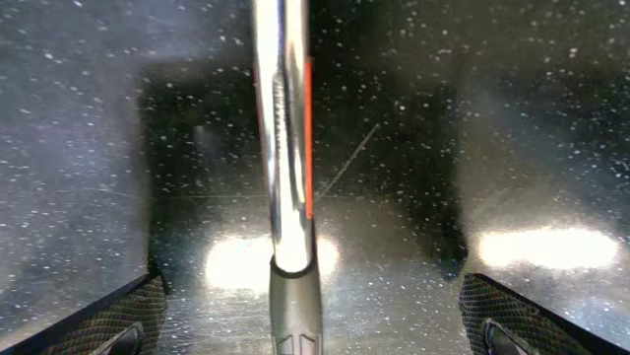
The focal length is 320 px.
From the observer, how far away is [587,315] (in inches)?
4.37

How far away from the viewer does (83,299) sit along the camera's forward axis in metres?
0.10

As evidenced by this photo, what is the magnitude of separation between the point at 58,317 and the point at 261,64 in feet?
0.35

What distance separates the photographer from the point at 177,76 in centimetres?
6.8

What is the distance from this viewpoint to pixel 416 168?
0.262 ft

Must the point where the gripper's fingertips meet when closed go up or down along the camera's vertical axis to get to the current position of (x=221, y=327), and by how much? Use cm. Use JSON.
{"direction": "down", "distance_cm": 1.9}

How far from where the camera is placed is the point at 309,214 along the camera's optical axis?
77mm

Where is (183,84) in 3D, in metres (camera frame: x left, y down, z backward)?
(0.028, -0.020, -0.069)

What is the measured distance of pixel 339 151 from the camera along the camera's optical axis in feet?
0.25

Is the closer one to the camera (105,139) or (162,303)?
(105,139)

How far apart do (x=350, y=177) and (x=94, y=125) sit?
0.200 ft

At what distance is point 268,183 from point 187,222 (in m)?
0.03

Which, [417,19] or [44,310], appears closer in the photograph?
[417,19]

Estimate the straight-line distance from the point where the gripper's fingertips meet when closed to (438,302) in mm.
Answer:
42

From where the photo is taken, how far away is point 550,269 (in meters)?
0.10

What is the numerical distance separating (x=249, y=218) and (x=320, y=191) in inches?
0.81

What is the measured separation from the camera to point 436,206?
0.282 ft

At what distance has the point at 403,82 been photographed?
6.9cm

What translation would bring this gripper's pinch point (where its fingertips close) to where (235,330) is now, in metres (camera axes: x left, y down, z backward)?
(0.027, 0.021, -0.010)

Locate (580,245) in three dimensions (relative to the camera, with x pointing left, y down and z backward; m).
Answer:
(-0.079, 0.019, -0.095)

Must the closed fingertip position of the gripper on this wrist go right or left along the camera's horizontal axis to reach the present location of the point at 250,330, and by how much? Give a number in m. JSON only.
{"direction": "left", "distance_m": 0.022}

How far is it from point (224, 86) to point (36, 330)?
108mm

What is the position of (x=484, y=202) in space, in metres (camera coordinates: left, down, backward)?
(-0.046, 0.006, -0.086)

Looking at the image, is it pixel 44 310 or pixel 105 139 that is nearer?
pixel 105 139
